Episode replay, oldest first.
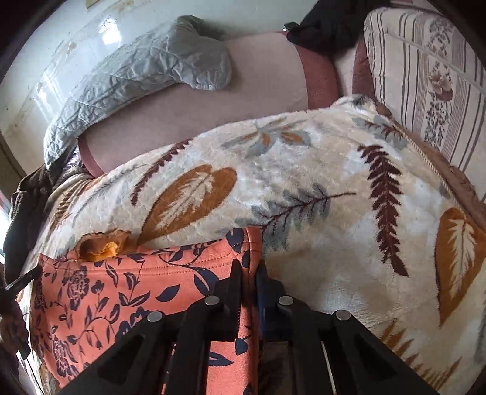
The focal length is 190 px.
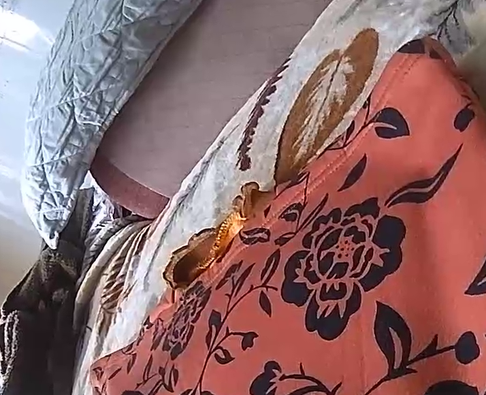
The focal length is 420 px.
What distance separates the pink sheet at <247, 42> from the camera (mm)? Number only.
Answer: 558
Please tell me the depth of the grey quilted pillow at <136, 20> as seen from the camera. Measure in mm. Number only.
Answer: 510
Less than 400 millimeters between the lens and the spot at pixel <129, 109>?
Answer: no
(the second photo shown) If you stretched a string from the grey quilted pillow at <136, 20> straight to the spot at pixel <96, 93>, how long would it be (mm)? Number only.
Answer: 122
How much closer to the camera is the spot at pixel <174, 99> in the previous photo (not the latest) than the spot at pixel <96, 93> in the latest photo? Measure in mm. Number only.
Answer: 223
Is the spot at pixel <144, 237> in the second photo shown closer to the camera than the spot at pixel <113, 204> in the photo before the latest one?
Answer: no
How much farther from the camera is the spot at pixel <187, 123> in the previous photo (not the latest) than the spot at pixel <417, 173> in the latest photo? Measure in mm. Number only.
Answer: 203
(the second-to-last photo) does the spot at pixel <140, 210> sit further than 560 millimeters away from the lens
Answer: no
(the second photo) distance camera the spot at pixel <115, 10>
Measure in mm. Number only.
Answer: 504
